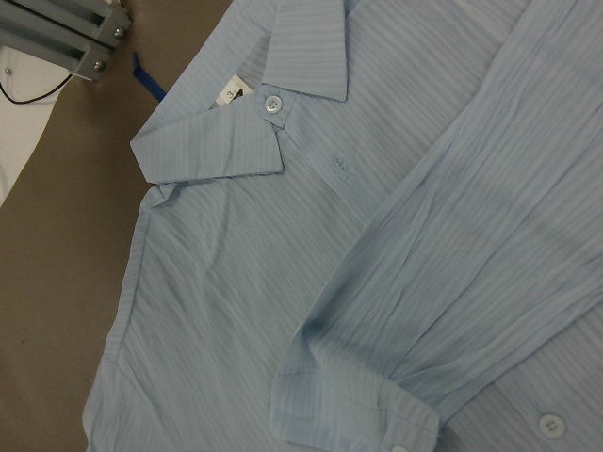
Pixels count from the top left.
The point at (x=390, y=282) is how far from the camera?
Measured from the camera, the point at (x=390, y=282) is 26.9cm away.
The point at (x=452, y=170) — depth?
The depth of the point at (x=452, y=170) is 25.5cm.
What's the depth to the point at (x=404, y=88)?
The distance from the camera to the point at (x=404, y=88) is 27.0cm.
